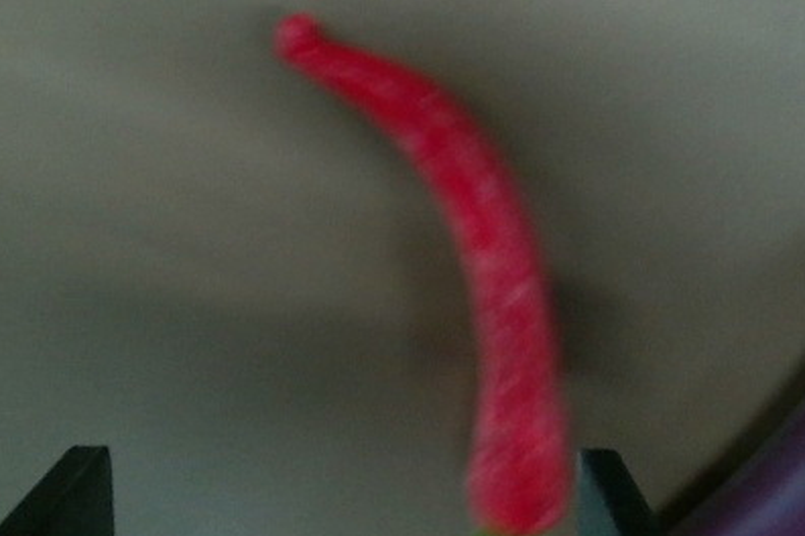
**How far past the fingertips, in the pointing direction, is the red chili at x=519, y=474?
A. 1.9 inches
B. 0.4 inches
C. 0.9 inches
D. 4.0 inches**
A

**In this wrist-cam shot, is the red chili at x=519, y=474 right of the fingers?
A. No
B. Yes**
B

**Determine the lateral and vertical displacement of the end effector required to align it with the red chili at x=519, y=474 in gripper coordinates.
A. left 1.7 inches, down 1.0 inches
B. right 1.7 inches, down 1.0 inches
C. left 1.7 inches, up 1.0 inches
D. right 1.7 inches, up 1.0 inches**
B

